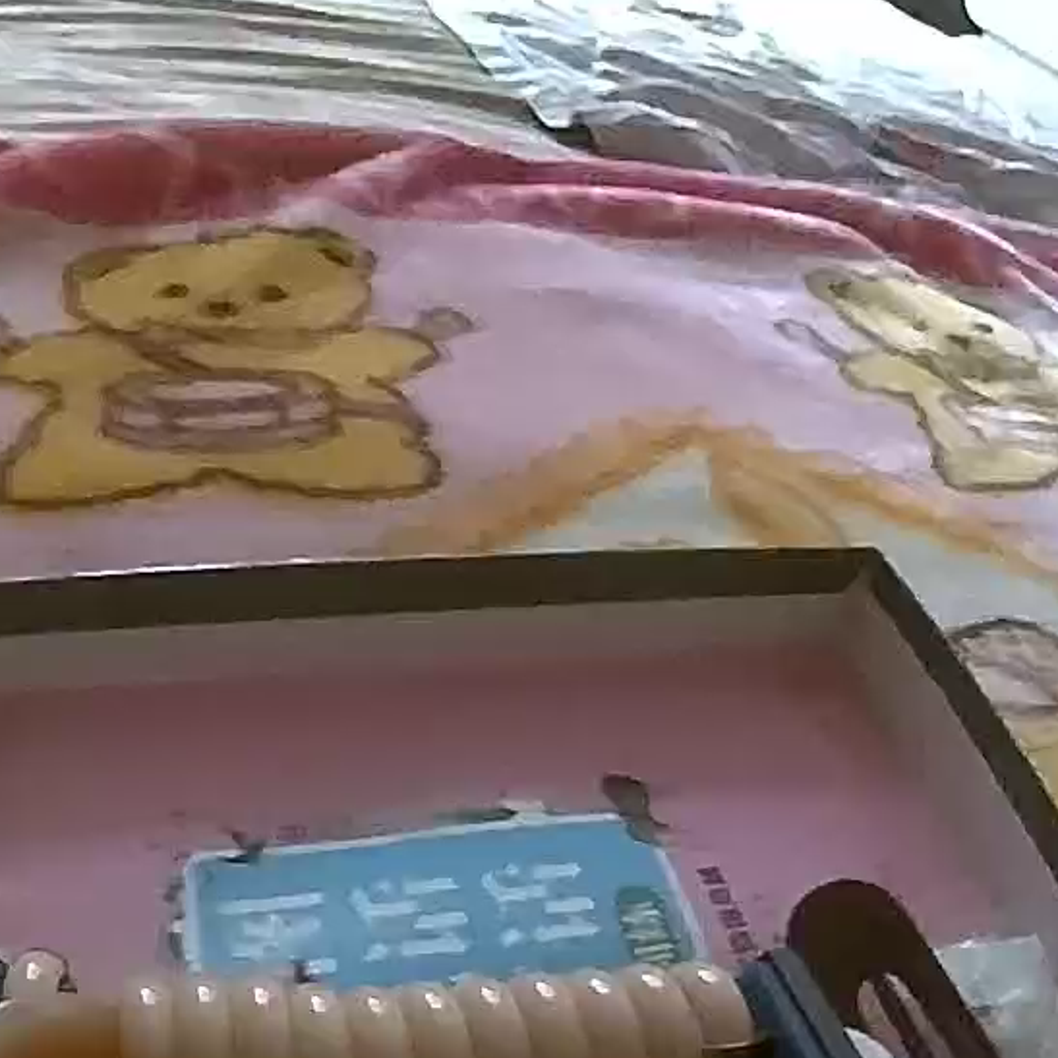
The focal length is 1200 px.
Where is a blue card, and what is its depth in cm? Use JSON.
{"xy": [432, 900], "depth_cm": 28.8}
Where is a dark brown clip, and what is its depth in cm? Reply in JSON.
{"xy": [877, 958], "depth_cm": 25.8}
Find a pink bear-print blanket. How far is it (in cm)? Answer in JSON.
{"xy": [219, 397], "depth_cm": 44.2}
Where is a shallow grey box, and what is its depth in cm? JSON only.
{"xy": [374, 581], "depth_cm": 33.3}
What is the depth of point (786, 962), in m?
0.109
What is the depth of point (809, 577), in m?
0.358
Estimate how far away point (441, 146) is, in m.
0.611
